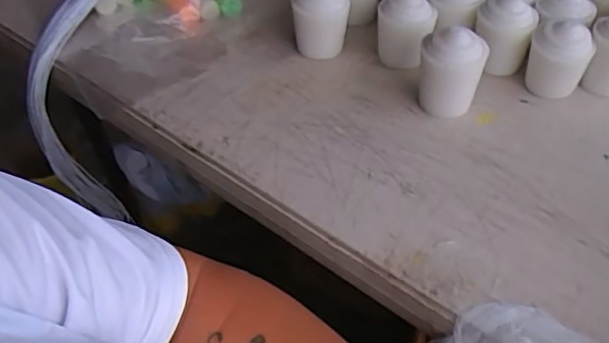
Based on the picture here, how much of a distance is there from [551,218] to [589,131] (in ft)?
0.39

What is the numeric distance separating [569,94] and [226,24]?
1.192 ft

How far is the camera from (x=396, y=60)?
0.56 metres

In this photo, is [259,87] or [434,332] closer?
[434,332]

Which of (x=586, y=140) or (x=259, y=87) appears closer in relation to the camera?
(x=586, y=140)

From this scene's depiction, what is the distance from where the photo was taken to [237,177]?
48.5 centimetres

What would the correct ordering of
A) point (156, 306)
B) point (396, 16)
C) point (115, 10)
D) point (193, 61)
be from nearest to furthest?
point (156, 306) → point (396, 16) → point (193, 61) → point (115, 10)

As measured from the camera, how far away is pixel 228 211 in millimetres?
908

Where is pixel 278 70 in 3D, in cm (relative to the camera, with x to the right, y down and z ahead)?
(-2.5, -10.1, 57.0)

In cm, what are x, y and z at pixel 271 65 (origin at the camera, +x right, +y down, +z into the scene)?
(-3.2, -10.6, 57.7)

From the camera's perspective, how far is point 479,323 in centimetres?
37.4

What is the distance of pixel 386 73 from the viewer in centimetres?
56.4

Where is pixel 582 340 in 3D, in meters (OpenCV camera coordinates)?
(0.185, 0.112, 0.360)

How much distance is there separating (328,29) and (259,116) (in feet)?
0.39

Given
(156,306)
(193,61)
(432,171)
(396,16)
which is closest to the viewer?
(156,306)

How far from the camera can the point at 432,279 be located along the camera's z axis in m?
0.40

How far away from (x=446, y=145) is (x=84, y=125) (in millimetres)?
577

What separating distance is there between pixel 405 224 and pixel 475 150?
106 mm

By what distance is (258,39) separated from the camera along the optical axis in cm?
61.7

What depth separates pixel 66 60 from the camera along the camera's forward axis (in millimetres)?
606

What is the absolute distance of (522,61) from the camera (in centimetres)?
54.1

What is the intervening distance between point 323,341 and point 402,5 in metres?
0.33

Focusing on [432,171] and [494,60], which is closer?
[432,171]
